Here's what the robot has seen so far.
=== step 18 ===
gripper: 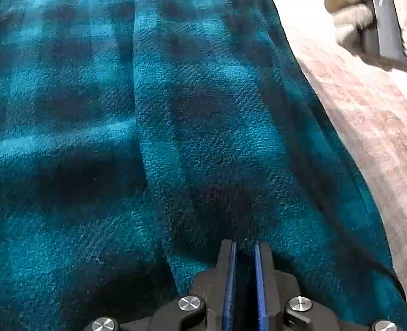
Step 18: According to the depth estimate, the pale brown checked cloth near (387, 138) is 11.5 inches from the camera.
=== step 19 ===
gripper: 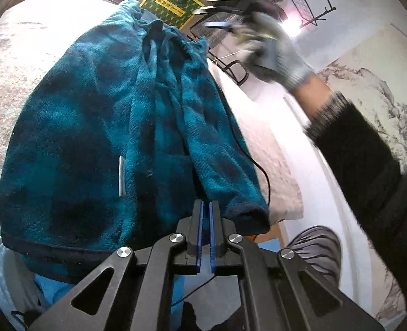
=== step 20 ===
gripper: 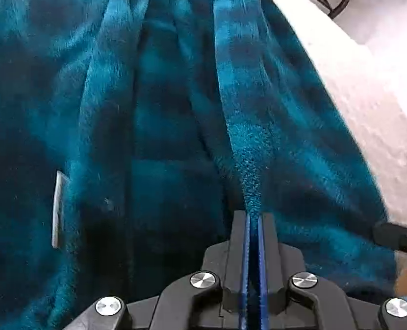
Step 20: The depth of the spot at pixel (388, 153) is 16.8 inches.
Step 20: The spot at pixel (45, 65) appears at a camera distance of 5.3 inches.
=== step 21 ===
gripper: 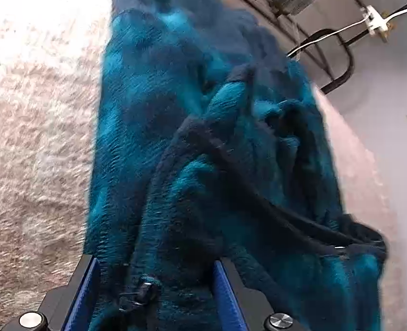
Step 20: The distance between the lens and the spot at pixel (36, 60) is 5.3 inches.
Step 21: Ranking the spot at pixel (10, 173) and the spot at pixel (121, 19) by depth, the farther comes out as the spot at pixel (121, 19).
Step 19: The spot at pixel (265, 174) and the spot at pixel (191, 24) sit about 41.5 inches from each other.
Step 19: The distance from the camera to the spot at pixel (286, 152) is 50.0 inches.
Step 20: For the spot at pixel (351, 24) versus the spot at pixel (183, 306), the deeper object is the spot at pixel (351, 24).
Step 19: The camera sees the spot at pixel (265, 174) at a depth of 16.4 inches.
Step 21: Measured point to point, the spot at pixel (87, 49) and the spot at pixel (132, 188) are 5.2 inches apart.
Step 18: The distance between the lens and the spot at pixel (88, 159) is 5.2 inches.
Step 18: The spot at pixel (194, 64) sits 6.7 inches from the camera.
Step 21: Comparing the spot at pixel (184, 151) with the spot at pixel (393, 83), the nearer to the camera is the spot at pixel (184, 151).
